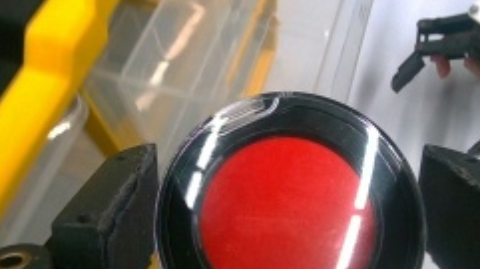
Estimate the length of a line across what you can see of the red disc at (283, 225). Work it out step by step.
Actual size ≈ 3.3 cm
Edge pixels: (204, 250), (368, 200)
Size in the image = sqrt((368 - 204)^2 + (250 - 200)^2) = 171 px
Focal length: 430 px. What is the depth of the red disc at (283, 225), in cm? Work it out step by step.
Distance from the camera = focal length * actual size / size in the image = 430 * 3.3 / 171 = 8.3 cm
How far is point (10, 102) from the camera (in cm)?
12.7
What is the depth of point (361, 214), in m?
0.084
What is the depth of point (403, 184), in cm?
8.5
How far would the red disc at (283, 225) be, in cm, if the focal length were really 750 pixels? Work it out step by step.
Distance from the camera = focal length * actual size / size in the image = 750 * 3.3 / 171 = 14.5 cm
